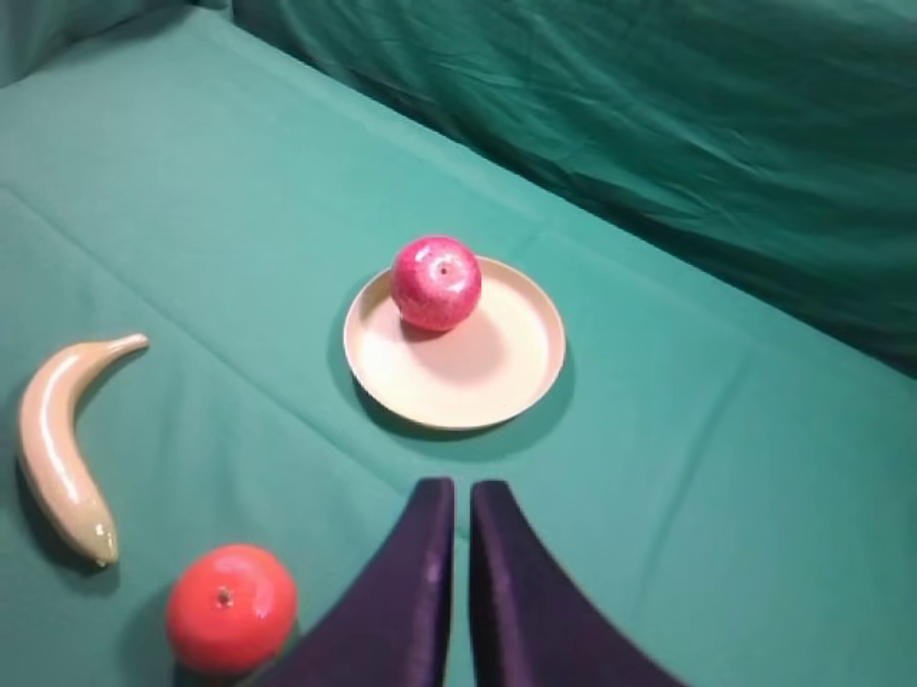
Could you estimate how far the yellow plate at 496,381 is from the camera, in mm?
Roughly 576 mm.
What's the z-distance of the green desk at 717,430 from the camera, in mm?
Roughly 562 mm.
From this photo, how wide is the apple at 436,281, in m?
Roughly 0.070 m.
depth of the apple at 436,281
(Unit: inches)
Roughly 21.4 in.
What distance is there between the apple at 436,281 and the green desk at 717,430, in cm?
Roughly 25.1 cm.
